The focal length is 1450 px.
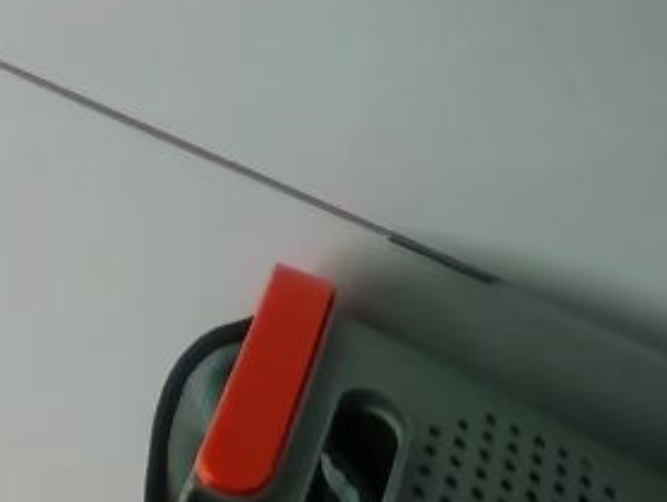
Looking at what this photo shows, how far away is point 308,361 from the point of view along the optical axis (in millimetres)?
513

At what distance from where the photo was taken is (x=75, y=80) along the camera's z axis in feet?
1.868

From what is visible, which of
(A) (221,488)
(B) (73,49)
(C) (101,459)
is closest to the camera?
(A) (221,488)

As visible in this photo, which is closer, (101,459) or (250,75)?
(250,75)

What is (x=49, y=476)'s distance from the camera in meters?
0.721

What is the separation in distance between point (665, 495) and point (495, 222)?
0.125 metres

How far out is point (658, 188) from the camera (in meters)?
0.534

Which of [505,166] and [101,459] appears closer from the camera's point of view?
[505,166]

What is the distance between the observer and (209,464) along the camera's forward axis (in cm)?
46.8

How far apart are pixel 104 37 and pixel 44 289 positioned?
137 mm

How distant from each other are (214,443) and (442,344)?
0.527 feet

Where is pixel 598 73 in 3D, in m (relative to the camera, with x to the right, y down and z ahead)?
(0.094, -0.063, 0.511)

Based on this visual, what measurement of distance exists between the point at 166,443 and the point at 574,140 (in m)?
0.246

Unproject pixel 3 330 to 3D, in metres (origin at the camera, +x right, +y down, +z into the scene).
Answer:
(-0.145, 0.035, 0.665)

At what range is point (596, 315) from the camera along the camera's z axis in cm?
58.0

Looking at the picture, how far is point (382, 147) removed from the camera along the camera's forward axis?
0.554m

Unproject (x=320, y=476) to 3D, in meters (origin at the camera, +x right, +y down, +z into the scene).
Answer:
(-0.005, 0.081, 0.524)

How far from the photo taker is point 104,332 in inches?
25.62

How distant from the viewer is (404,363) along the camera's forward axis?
0.545 meters

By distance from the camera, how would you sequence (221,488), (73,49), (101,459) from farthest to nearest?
(101,459) → (73,49) → (221,488)

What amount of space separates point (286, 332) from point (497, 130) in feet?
0.354

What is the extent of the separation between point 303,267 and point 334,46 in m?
0.109
